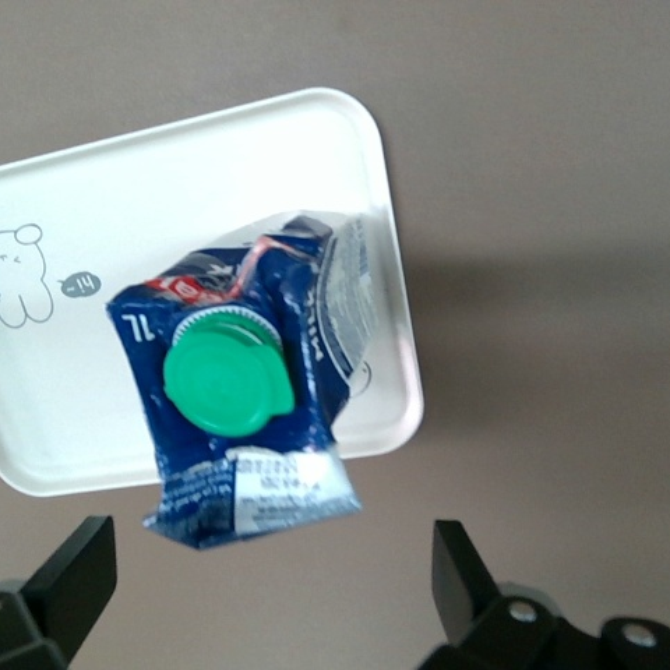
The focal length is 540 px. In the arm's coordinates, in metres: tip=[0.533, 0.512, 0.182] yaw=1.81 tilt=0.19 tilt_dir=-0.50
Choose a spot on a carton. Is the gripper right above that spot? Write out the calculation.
Carton: at (236, 390)
Going straight down, the gripper lands at: (332, 357)
Error right in the picture ≈ -0.010 m
Error up in the picture ≈ 0.048 m, ignoring height (the point only appears below the landing spot because of the viewpoint)
Picture right, in the arm's axes = (cos(yaw), sin(yaw)) = (cos(1.81), sin(1.81)) = (-0.237, 0.972)
Picture up, in the arm's axes = (-sin(yaw), cos(yaw)) = (-0.972, -0.237)
Move = error right × picture right + error up × picture up = -0.010 × (-0.237, 0.972) + 0.048 × (-0.972, -0.237) = (-0.044, -0.021) m
New position = tip + move = (0.533, 0.512) + (-0.044, -0.021) = (0.489, 0.491) m
Length of the move = √((-0.044)² + (-0.021)²) = 0.049 m
Lined up (within 0.02 m)? 0.049 ≥ 0.02, so no
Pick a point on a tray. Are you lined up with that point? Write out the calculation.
Tray: at (145, 197)
Going straight down, the gripper lands at: (332, 357)
Error right in the picture ≈ -0.110 m
Error up in the picture ≈ 0.100 m
Picture right, in the arm's axes = (cos(yaw), sin(yaw)) = (cos(1.81), sin(1.81)) = (-0.237, 0.972)
Picture up, in the arm's axes = (-sin(yaw), cos(yaw)) = (-0.972, -0.237)
Move = error right × picture right + error up × picture up = -0.110 × (-0.237, 0.972) + 0.100 × (-0.972, -0.237) = (-0.071, -0.131) m
New position = tip + move = (0.533, 0.512) + (-0.071, -0.131) = (0.462, 0.381) m
Length of the move = √((-0.071)² + (-0.131)²) = 0.149 m
Lined up (within 0.02 m)? 0.149 ≥ 0.02, so no
